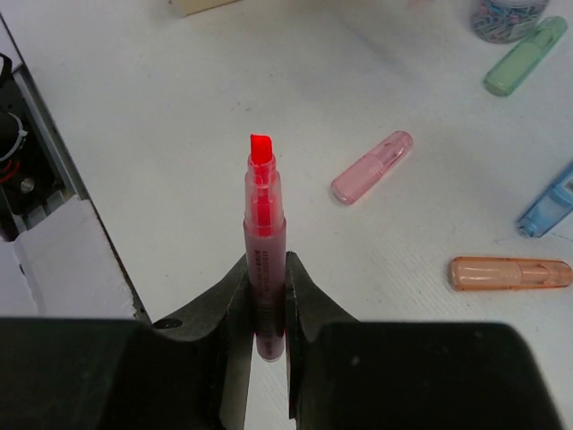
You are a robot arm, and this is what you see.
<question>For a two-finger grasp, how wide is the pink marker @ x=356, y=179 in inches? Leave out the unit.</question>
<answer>1</answer>
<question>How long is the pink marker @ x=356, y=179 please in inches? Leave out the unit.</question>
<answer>3</answer>
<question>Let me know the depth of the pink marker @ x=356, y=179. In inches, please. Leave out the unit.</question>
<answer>12</answer>
